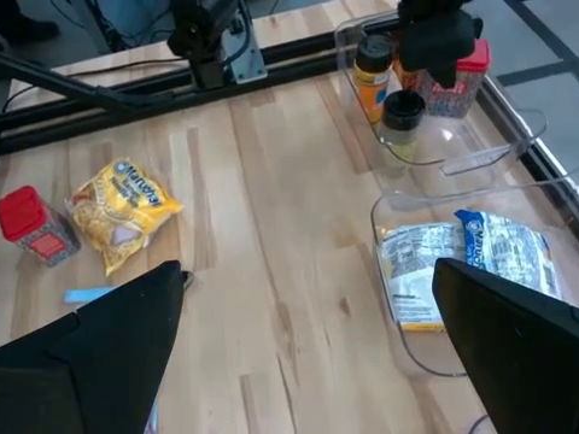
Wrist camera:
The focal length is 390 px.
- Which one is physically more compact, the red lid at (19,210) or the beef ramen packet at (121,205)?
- the red lid
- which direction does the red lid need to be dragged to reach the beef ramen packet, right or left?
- right
